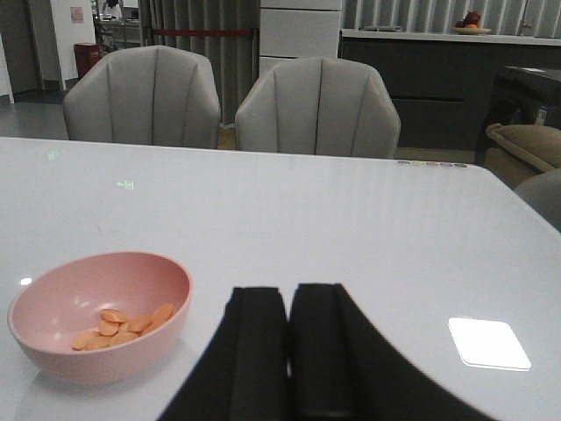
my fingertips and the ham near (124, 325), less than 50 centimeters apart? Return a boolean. True
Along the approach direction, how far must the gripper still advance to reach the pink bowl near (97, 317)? 0.217 meters.
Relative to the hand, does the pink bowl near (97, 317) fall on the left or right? Left.
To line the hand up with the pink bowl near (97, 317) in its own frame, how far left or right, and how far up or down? 0.160 meters left / 0.155 meters down.
